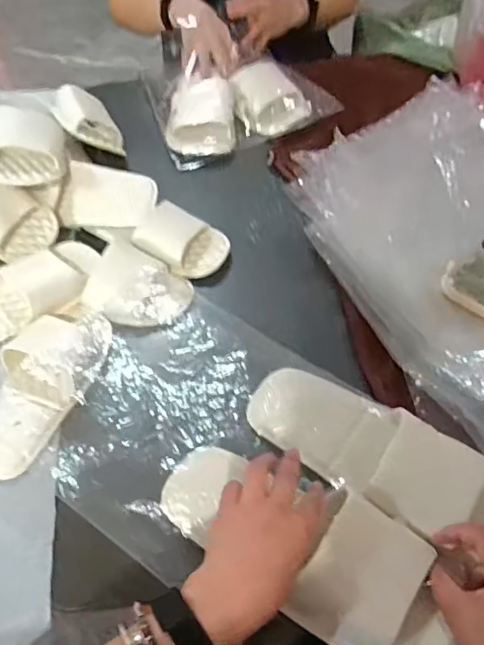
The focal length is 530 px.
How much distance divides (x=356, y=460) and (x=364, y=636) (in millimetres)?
166

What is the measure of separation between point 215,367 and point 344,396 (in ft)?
0.466

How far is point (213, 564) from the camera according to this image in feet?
1.167

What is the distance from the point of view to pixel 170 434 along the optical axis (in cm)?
50.8

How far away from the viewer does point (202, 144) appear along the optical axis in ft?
2.995

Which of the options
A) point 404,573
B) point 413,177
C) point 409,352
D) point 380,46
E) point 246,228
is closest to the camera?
point 404,573

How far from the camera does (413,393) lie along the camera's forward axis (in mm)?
592

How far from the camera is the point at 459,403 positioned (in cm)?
56.0

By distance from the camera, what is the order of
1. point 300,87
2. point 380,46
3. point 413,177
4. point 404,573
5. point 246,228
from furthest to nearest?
point 380,46, point 300,87, point 246,228, point 413,177, point 404,573

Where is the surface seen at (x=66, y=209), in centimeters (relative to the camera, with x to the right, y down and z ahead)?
(-25.4, -15.9, 77.1)

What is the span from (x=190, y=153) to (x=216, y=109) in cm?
9.0

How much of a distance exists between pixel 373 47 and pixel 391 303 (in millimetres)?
893

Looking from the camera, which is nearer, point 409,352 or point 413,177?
point 409,352

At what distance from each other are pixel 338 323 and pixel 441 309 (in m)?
0.129

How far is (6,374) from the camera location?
0.585 metres

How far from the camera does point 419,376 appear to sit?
598 millimetres

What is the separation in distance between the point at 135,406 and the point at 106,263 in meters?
0.230

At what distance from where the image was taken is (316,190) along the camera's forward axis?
2.164 ft

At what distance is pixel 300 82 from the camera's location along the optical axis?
3.372ft

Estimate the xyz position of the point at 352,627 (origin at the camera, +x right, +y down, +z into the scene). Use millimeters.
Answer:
(90, 245, 398)

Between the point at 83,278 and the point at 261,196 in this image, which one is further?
the point at 261,196

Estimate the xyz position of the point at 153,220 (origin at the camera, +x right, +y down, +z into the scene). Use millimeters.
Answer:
(-125, -138, 755)

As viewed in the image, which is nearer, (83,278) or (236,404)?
(236,404)
